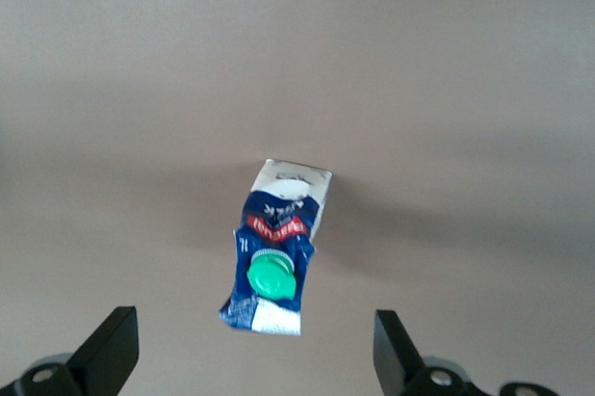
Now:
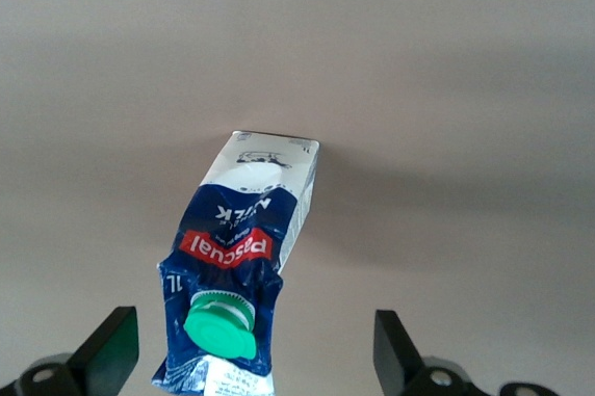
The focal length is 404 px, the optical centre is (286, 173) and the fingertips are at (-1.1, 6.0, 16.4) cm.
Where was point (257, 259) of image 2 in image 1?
[298, 234]
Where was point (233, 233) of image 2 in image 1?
[277, 221]
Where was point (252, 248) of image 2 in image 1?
[294, 227]
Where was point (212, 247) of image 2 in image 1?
[265, 227]
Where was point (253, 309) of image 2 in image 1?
[294, 266]
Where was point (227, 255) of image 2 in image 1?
[274, 233]
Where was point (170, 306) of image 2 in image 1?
[239, 259]
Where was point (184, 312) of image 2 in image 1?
[247, 265]
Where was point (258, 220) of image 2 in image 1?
[296, 213]
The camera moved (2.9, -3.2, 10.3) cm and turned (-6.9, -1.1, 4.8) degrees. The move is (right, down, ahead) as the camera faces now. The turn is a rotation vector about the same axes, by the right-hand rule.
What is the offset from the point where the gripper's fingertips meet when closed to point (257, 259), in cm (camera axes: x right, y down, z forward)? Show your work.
Same point in image 1: (298, 234)
Lens distortion: small
With the camera's turn undone = (298, 234) rotated by (6.9, 1.1, -4.8) degrees = (309, 183)
Shift in y = 183 − 259 = -76 px
Pixels from centre = 183 − 173 = 10 px
Depth = (focal length × move down − pixels from centre × move ahead) / shift = (404 × (-3.2) − 10 × 10.3) / (-76) = (-1292.8 − 103) / (-76) = -1395.8 / (-76) = 18.4 cm
Right of the camera = (x − centre x) × depth / focal length = (257 − 286) × 18.4 / 404 = -1.3 cm
Down from the camera = (y − centre y) × depth / focal length = (259 − 173) × 18.4 / 404 = 3.9 cm
From the fingertips = (right, down, depth) − fingertips = (-1.3, 3.9, 18.4) − (-1.1, 6.0, 16.4) = (-0.2, -2.1, 2.0) cm
Between the fingers? no
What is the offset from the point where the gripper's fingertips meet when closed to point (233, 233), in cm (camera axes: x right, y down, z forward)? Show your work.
Same point in image 1: (277, 221)
Lens distortion: small
With the camera's turn undone = (277, 221) rotated by (6.9, 1.1, -4.8) degrees = (287, 172)
Shift in y = 172 − 233 = -61 px
Pixels from centre = 172 − 173 = -1 px
Depth = (focal length × move down − pixels from centre × move ahead) / shift = (404 × (-3.2) − (-1) × 10.3) / (-61) = (-1292.8 − (-10.3)) / (-61) = -1282.5 / (-61) = 21.0 cm
Right of the camera = (x − centre x) × depth / focal length = (233 − 286) × 21.0 / 404 = -2.8 cm
Down from the camera = (y − centre y) × depth / focal length = (233 − 173) × 21.0 / 404 = 3.1 cm
From the fingertips = (right, down, depth) − fingertips = (-2.8, 3.1, 21.0) − (-1.1, 6.0, 16.4) = (-1.7, -2.9, 4.6) cm
Between the fingers? no
